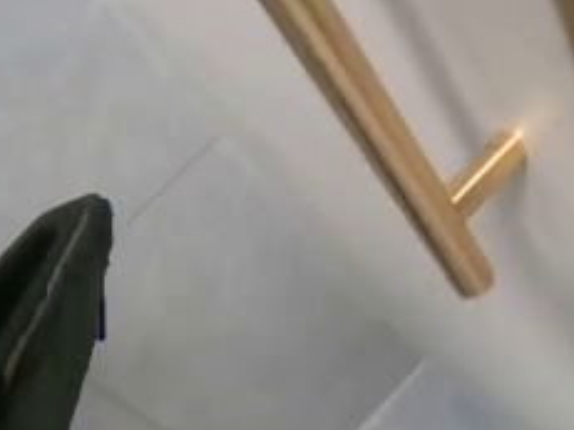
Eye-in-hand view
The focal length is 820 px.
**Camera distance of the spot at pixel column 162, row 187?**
around 617mm

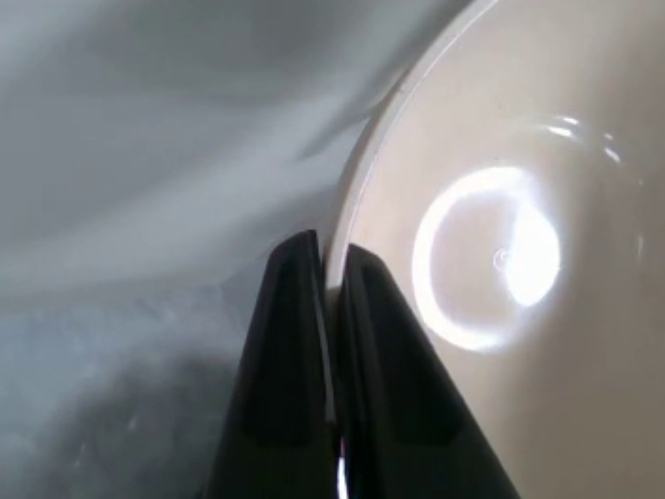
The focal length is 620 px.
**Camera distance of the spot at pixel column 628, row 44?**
around 163mm

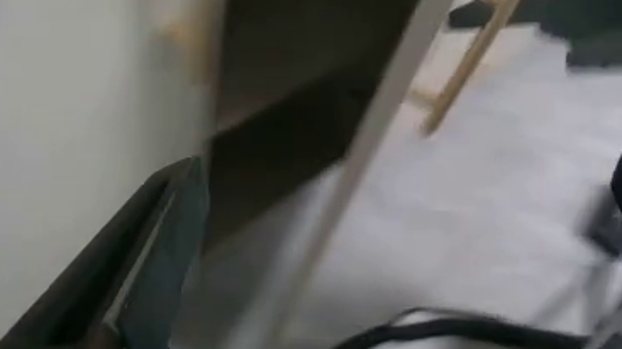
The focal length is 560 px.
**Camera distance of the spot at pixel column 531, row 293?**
around 980mm

